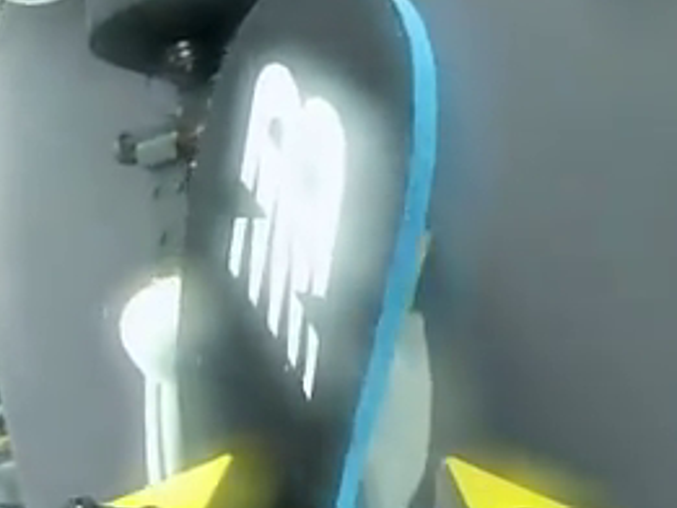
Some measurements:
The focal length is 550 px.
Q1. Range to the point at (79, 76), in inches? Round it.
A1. 12

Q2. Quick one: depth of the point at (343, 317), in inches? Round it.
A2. 4

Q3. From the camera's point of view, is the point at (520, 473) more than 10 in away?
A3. Nope

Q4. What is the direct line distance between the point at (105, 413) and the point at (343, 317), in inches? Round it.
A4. 9

